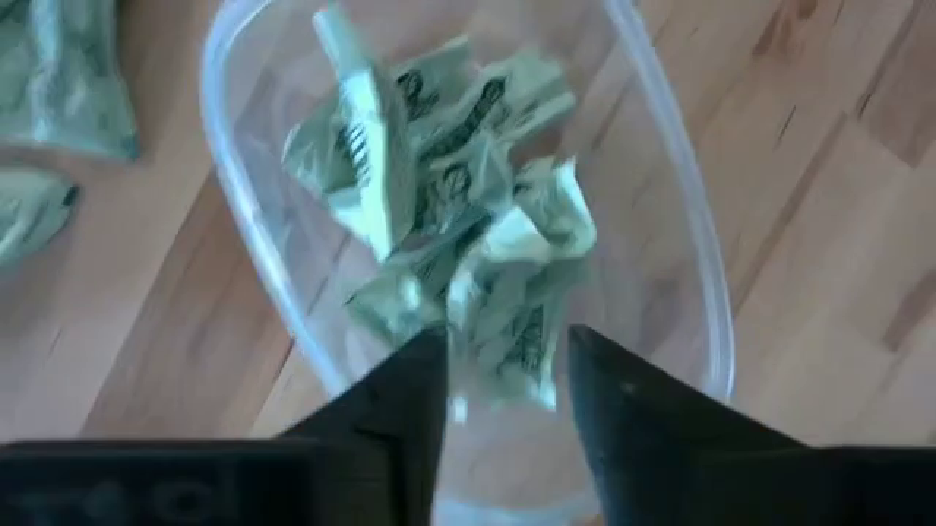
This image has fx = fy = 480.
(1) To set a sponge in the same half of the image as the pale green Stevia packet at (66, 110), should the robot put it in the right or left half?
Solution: Left.
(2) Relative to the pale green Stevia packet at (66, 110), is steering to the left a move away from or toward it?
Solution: Toward.
